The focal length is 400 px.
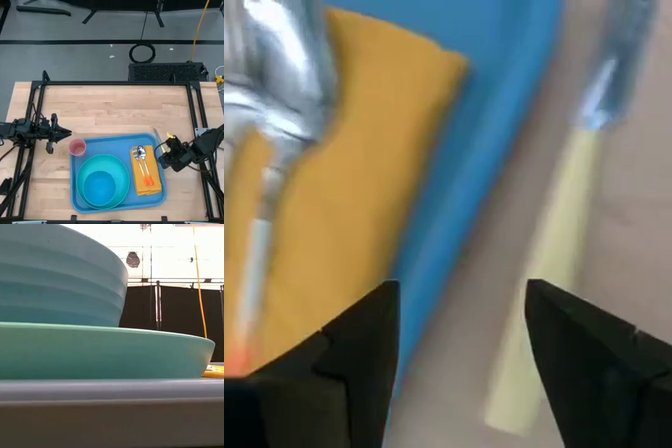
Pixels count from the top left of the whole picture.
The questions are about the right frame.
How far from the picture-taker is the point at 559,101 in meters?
0.147

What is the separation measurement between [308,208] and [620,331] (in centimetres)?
12.7

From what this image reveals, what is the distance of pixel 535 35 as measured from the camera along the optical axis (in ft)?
0.442

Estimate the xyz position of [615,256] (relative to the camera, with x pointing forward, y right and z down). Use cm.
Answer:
(14.6, 5.9, 1.2)

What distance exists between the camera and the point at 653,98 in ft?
0.469

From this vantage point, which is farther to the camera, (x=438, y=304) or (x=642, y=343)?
(x=438, y=304)

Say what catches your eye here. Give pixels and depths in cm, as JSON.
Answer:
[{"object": "knife", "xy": [559, 236], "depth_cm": 14.3}]

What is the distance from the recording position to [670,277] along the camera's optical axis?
0.465 feet

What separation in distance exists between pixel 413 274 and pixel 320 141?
65mm

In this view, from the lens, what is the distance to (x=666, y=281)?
14.2 centimetres

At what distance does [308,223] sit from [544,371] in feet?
0.362

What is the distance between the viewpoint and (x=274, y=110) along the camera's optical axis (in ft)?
0.521

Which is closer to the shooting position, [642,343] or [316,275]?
[642,343]

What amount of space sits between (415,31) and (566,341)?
0.132 meters

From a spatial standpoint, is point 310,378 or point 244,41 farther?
point 244,41

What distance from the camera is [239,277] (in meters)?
0.170

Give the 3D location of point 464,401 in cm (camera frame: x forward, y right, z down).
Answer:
(15.9, 0.6, 7.0)

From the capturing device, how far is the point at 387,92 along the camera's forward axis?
0.152 meters
